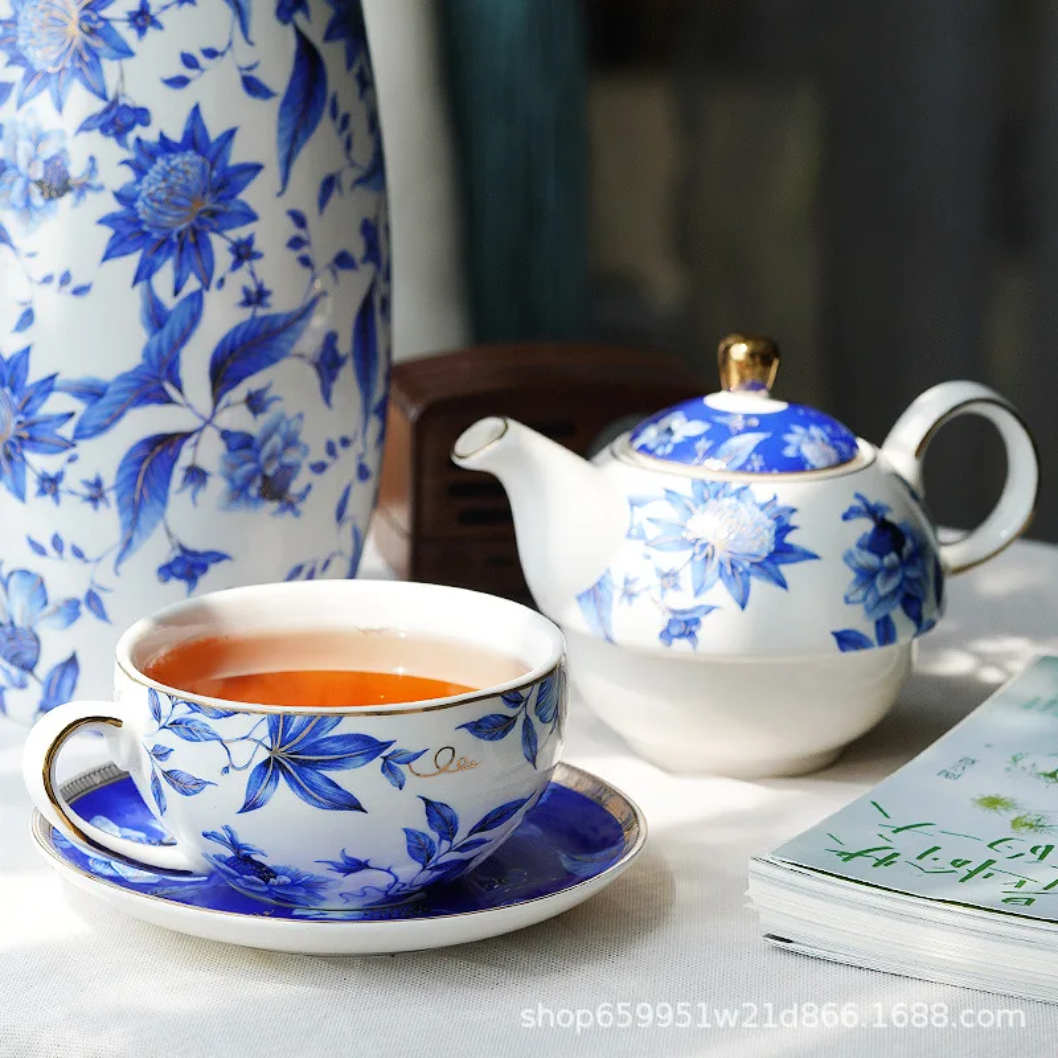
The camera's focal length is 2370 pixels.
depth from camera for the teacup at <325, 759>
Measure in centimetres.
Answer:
58.1 cm.
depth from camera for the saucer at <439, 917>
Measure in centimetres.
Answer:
59.2 cm.
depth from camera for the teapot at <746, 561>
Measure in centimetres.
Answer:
69.4 cm.
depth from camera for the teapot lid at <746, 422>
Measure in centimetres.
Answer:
72.4 cm.
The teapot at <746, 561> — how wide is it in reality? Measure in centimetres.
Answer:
14.9 cm.
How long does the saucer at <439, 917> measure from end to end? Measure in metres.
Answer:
0.146 m.
